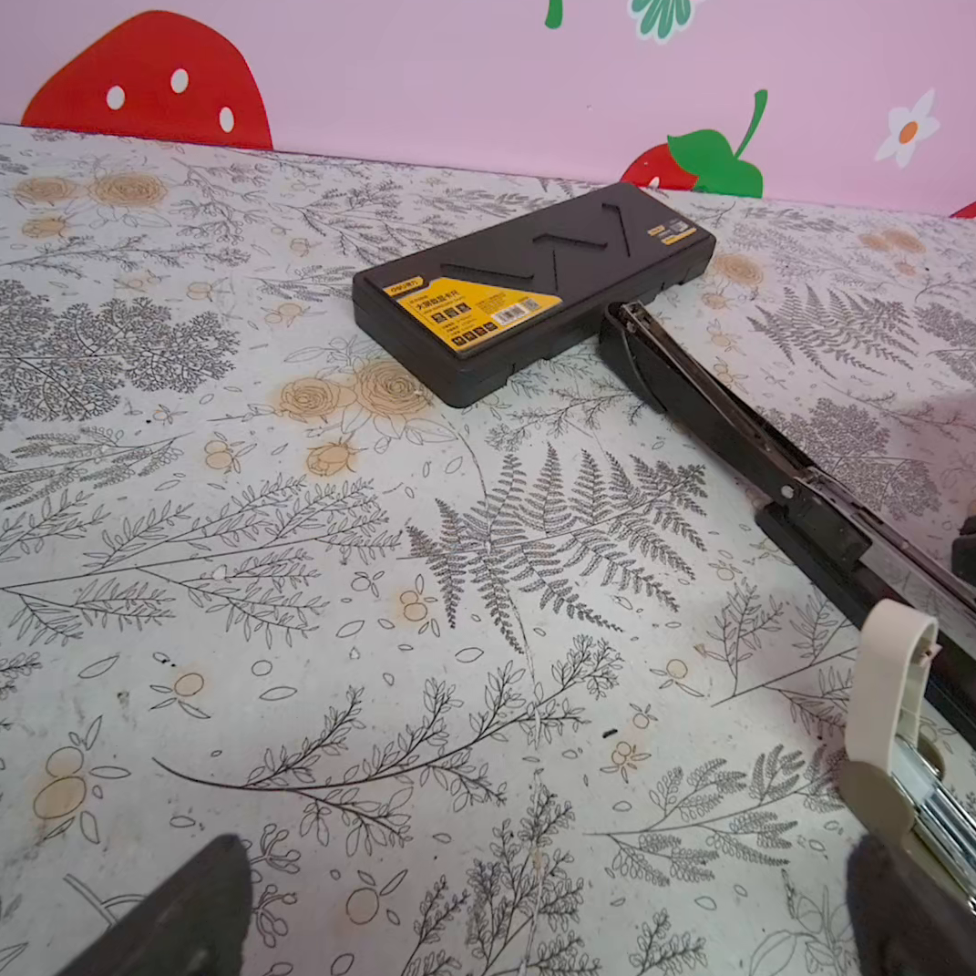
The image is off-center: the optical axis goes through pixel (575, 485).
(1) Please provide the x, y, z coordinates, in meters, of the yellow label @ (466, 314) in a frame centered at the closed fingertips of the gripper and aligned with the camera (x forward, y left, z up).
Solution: [0.224, 0.045, 0.149]
